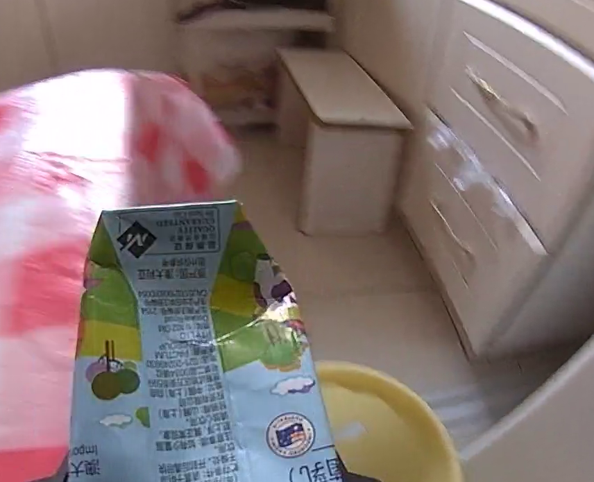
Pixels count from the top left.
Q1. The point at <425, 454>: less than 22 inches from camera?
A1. yep

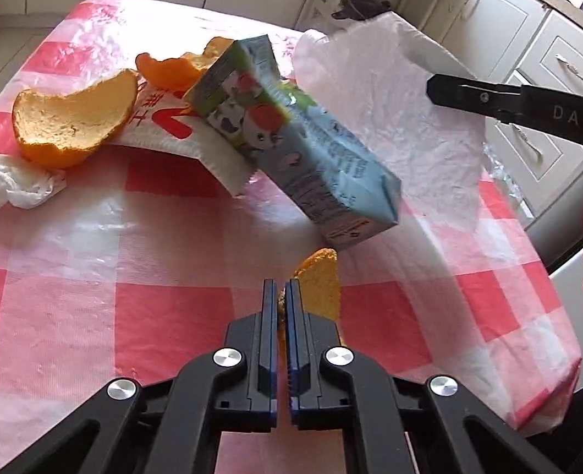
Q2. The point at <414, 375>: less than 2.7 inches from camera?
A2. nope

